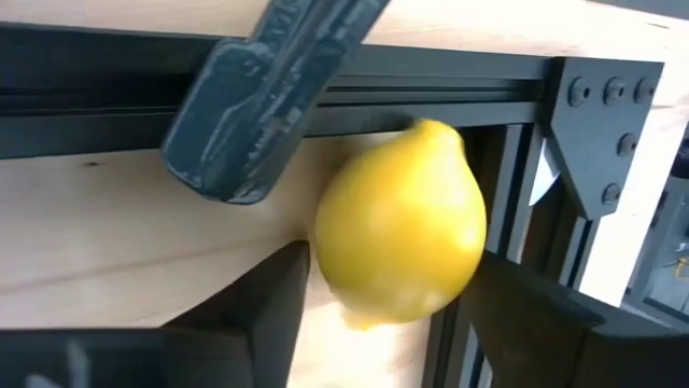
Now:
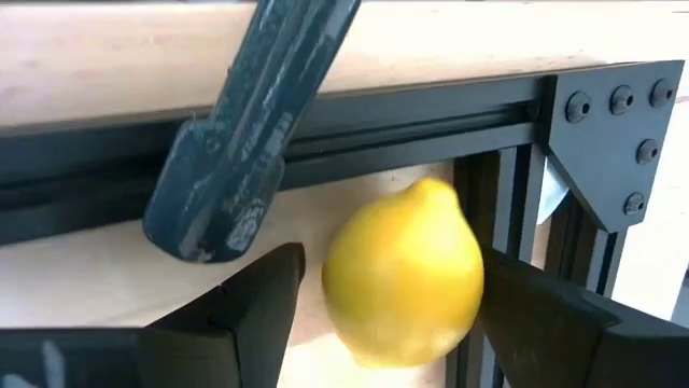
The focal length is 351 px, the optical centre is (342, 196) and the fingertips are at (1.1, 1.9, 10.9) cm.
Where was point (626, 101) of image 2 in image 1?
[617, 92]
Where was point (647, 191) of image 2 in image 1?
[622, 183]
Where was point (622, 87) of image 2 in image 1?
[616, 79]
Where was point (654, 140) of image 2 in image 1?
[633, 135]
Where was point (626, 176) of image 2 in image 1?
[607, 166]
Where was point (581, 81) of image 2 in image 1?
[584, 67]
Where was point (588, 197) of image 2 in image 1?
[576, 182]
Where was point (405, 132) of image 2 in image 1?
[420, 95]
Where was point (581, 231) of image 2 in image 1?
[560, 220]
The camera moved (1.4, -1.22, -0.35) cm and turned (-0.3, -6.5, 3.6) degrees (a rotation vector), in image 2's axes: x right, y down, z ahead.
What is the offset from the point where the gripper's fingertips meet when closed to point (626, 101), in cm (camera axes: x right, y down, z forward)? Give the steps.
In image 1: (617, 92)
Lens distortion: small
Corrected for the turn = (617, 92) rotated by (0.3, 6.5, -3.6) degrees = (680, 59)
Shift in x = 680 − 626 = 54 px
Pixels from centre = 680 − 342 = 338 px
Depth = (focal length × move right − pixels from centre × move ahead) ÷ shift = (351 × 1.4 − 338 × (-0.35)) ÷ 54 = (491.4 − (-118.3)) ÷ 54 = 609.7 ÷ 54 = 11.3 cm
Right of the camera ≈ 9.3 cm
Down from the camera ≈ -3.1 cm
From the fingertips = (right, down, depth) − fingertips = (9.3, -3.1, 11.3) − (1.1, 1.9, 10.9) = (8.2, -5.0, 0.4) cm
Would closing now pinch that exact spot? no
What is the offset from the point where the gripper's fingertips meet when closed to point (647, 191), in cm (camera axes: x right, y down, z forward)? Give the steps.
In image 1: (622, 183)
Lens distortion: small
Corrected for the turn = (622, 183) rotated by (0.3, 6.5, -3.6) degrees = (692, 159)
Shift in x = 692 − 647 = 45 px
Pixels from centre = 692 − 342 = 350 px
Depth = (focal length × move right − pixels from centre × move ahead) ÷ shift = (351 × 1.4 − 350 × (-0.35)) ÷ 45 = (491.4 − (-122.5)) ÷ 45 = 613.9 ÷ 45 = 13.6 cm
Right of the camera ≈ 12.0 cm
Down from the camera ≈ -0.2 cm
From the fingertips = (right, down, depth) − fingertips = (12.0, -0.2, 13.6) − (1.1, 1.9, 10.9) = (10.9, -2.1, 2.7) cm
Would closing now pinch that exact spot? no
